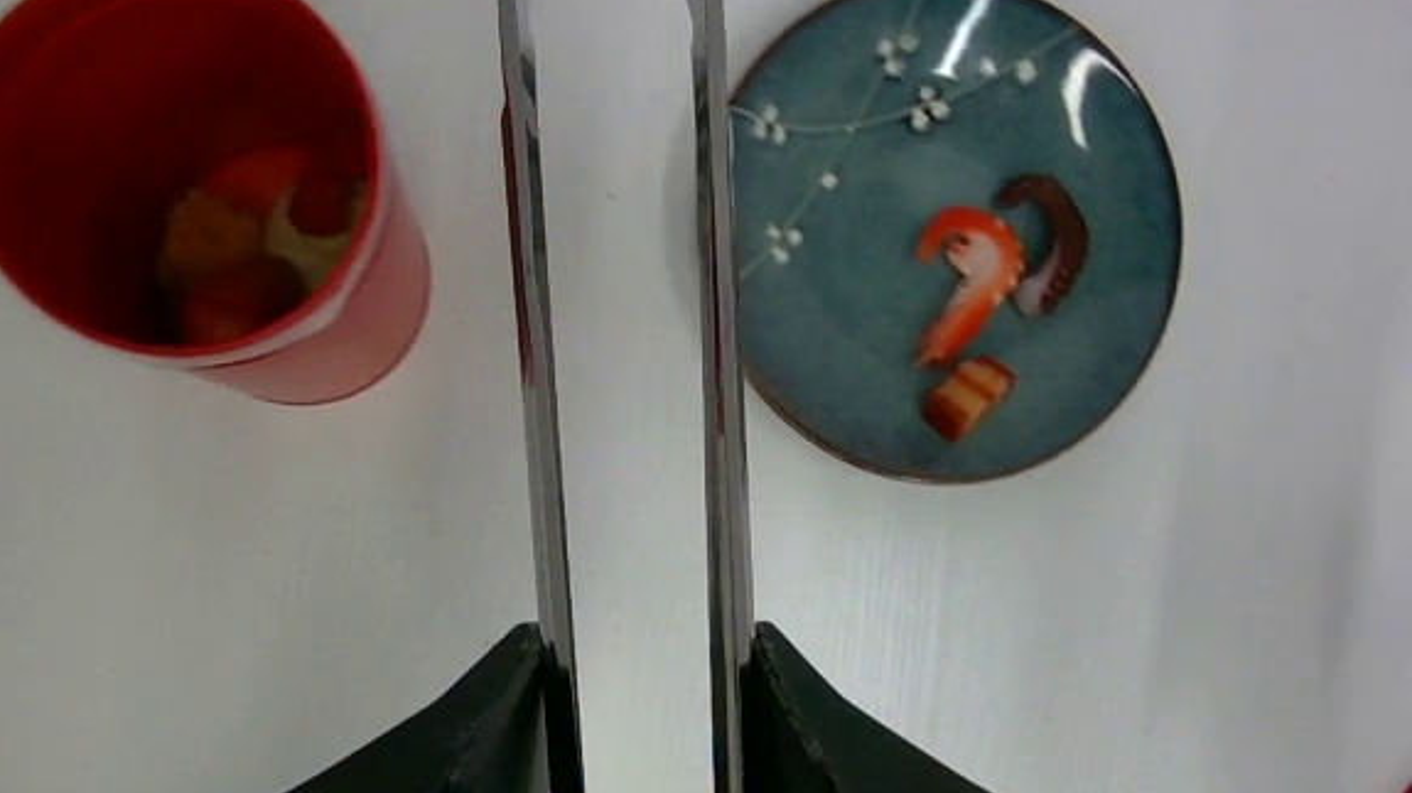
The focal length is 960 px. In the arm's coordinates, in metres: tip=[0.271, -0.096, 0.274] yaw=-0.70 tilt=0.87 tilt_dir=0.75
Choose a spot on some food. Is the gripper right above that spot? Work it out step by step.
Food: pixel (956, 408)
Going straight down, the gripper lands at: (560, 562)
Error right in the image ≈ 0.162 m
Error up in the image ≈ 0.063 m
Image right, in the arm's axes = (cos(yaw), sin(yaw)) = (cos(-0.70), sin(-0.70)) = (0.765, -0.644)
Image up, in the arm's axes = (-sin(yaw), cos(yaw)) = (0.644, 0.765)
Move = error right × image right + error up × image up = 0.162 × (0.765, -0.644) + 0.063 × (0.644, 0.765) = (0.165, -0.056) m
Goal = tip + move = (0.271, -0.096) + (0.165, -0.056) = (0.436, -0.152) m
Distance to move = √(0.165² + (-0.056)²) = 0.174 m
Lined up (within 0.02 m)? 0.174 ≥ 0.02, so no
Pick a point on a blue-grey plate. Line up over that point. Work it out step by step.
Blue-grey plate: pixel (924, 92)
Going straight down, the gripper lands at: (560, 562)
Error right in the image ≈ 0.156 m
Error up in the image ≈ 0.202 m
Image right, in the arm's axes = (cos(yaw), sin(yaw)) = (cos(-0.70), sin(-0.70)) = (0.765, -0.644)
Image up, in the arm's axes = (-sin(yaw), cos(yaw)) = (0.644, 0.765)
Move = error right × image right + error up × image up = 0.156 × (0.765, -0.644) + 0.202 × (0.644, 0.765) = (0.249, 0.054) m
Goal = tip + move = (0.271, -0.096) + (0.249, 0.054) = (0.520, -0.042) m
Distance to move = √(0.249² + 0.054²) = 0.255 m
Lined up to begin with (within 0.02 m)? 0.255 ≥ 0.02, so no
